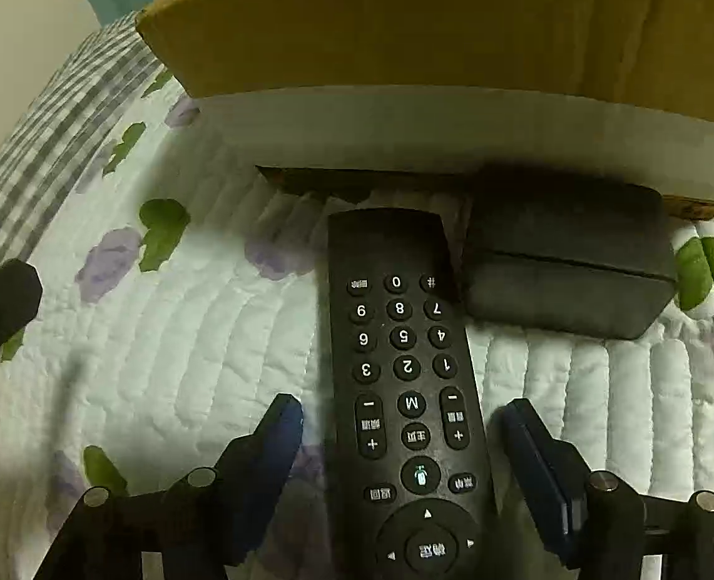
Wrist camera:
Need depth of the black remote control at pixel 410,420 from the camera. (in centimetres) Approximately 9.8 cm
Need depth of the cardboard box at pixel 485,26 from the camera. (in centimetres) Approximately 7.2 cm
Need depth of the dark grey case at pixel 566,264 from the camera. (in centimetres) Approximately 9.1 cm
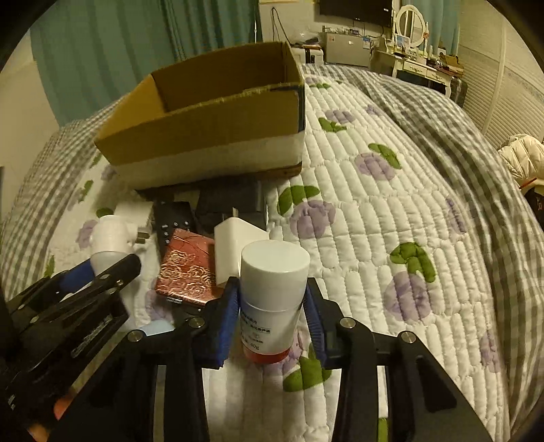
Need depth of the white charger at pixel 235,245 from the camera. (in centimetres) Approximately 15.2 cm
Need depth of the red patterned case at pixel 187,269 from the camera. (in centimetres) Approximately 15.9 cm
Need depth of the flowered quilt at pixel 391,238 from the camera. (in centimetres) Approximately 16.5 cm
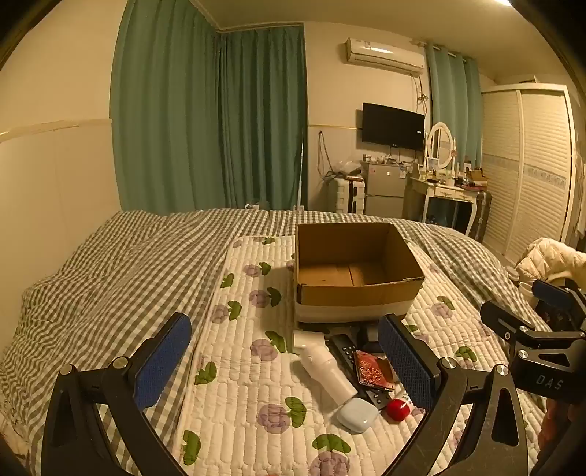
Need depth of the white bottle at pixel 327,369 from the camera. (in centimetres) Approximately 26.9 cm
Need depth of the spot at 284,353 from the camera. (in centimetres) Approximately 32.3 cm
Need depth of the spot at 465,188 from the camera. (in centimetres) Approximately 168.3 cm
